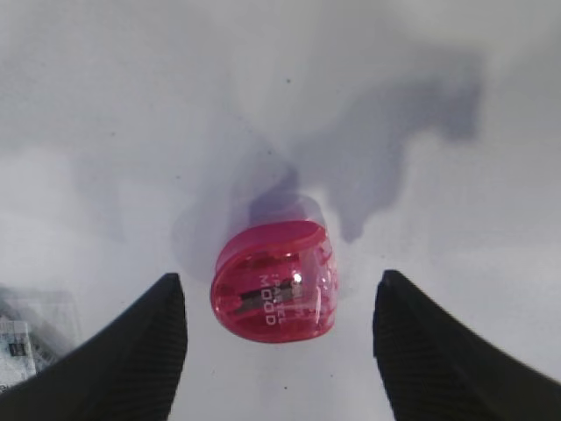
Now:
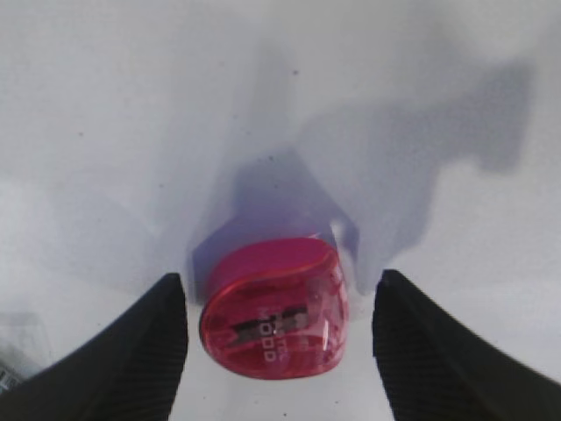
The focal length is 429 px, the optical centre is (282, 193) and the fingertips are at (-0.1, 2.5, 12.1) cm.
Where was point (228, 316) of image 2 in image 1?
[234, 285]
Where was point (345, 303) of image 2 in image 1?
[334, 273]
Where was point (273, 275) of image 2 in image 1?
[272, 249]
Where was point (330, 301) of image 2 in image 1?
[320, 272]
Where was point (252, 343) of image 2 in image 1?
[256, 310]
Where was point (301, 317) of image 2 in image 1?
[296, 285]
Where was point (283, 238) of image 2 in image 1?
[280, 221]
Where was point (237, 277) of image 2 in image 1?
[242, 251]
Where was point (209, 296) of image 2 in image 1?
[219, 267]
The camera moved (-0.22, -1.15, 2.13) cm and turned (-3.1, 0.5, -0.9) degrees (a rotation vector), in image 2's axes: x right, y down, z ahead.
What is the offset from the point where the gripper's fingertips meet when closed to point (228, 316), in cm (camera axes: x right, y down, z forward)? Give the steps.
Same point in image 1: (234, 285)
Lens distortion: small
Without the rotation = (234, 285) rotated by (3.1, -0.5, 0.9) degrees = (229, 260)
Parallax in y = 260 - 316 = -56 px
Pixels from centre = 260 - 193 = 67 px
Depth = (focal length * move down - pixels from centre * move ahead) / parallax = (429 * (-1.15) - 67 * 2.13) / (-56) = (-493.35 - 142.71) / (-56) = -636.06 / (-56) = 11.4 cm
Right of the camera = (x - centre x) * depth / focal length = (228 - 282) * 11.4 / 429 = -1.4 cm
Down from the camera = (y - centre y) * depth / focal length = (316 - 193) * 11.4 / 429 = 3.3 cm
From the fingertips = (right, down, depth) - fingertips = (-1.4, 3.3, 11.4) - (-0.1, 2.5, 12.1) = (-1.3, 0.8, -0.7) cm
Between the fingers? yes
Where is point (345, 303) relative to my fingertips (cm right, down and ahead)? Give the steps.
Same point in image 1: (334, 273)
Lens distortion: small
Without the rotation = (334, 273) rotated by (3.1, -0.5, 0.9) degrees = (329, 250)
Parallax in y = 250 - 303 = -53 px
Pixels from centre = 250 - 193 = 57 px
Depth = (focal length * move down - pixels from centre * move ahead) / parallax = (429 * (-1.15) - 57 * 2.13) / (-53) = (-493.35 - 121.41) / (-53) = -614.76 / (-53) = 11.6 cm
Right of the camera = (x - centre x) * depth / focal length = (345 - 282) * 11.6 / 429 = 1.7 cm
Down from the camera = (y - centre y) * depth / focal length = (303 - 193) * 11.6 / 429 = 3.0 cm
From the fingertips = (right, down, depth) - fingertips = (1.7, 3.0, 11.6) - (-0.1, 2.5, 12.1) = (1.8, 0.5, -0.5) cm
Between the fingers? yes
